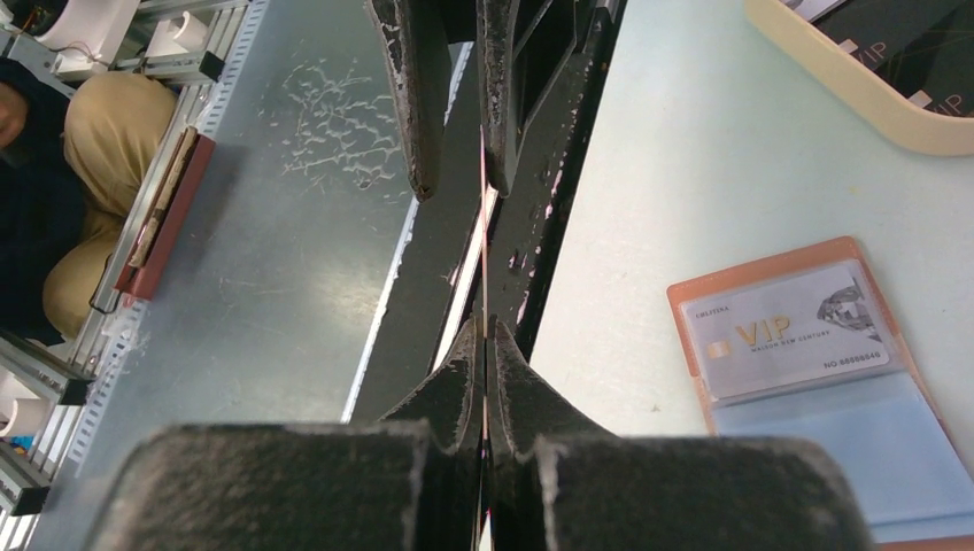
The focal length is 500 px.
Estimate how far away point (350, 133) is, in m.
0.484
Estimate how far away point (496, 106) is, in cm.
12.8
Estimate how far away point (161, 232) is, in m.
0.552
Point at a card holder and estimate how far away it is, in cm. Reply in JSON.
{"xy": [860, 410], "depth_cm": 25.2}
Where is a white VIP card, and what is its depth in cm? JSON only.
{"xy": [789, 332], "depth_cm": 27.4}
